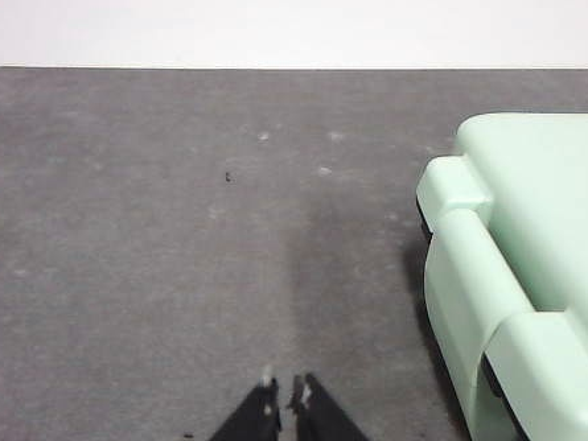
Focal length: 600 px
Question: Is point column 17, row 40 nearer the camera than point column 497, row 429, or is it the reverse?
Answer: Point column 497, row 429

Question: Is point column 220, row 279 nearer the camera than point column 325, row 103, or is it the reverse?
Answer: Point column 220, row 279

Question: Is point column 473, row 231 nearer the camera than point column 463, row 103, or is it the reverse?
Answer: Point column 473, row 231

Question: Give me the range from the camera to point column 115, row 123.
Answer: 54.9 centimeters

